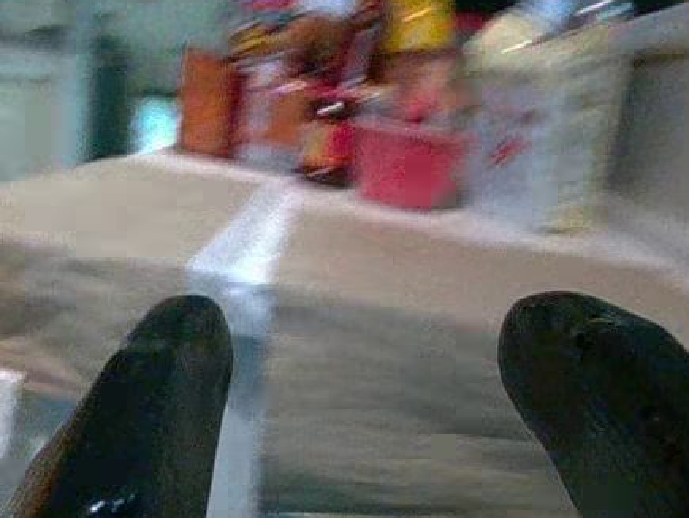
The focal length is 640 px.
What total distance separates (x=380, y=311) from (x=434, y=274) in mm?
89

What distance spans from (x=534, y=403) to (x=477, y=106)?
2.126ft

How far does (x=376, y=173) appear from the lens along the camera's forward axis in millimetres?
648

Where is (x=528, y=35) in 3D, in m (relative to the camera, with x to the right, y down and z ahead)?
(0.198, -0.241, 0.702)

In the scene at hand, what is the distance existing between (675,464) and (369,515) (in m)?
0.352

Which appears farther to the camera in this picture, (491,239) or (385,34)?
(385,34)

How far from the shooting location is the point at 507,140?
2.215 ft

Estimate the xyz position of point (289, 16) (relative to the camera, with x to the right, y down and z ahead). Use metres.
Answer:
(-0.062, -0.271, 0.723)

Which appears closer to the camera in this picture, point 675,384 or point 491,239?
point 675,384

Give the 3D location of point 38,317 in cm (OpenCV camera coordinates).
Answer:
(-17.1, 3.3, 35.4)

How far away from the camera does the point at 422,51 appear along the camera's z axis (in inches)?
24.64

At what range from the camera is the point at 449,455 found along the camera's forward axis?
0.372 m

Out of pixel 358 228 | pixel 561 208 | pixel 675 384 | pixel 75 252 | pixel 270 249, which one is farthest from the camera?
pixel 561 208

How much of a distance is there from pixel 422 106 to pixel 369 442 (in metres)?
0.366

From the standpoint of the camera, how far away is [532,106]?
25.31 inches

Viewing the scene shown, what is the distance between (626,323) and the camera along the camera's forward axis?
0.081 m

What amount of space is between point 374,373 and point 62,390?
178 mm

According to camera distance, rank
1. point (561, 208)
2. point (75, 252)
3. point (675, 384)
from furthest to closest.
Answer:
point (561, 208) > point (75, 252) > point (675, 384)

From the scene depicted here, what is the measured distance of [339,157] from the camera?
2.295 ft

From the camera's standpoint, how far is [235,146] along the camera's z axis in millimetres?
761

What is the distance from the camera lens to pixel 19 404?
1.230ft

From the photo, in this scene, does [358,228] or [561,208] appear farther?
[561,208]

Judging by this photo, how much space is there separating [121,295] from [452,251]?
26.1 centimetres
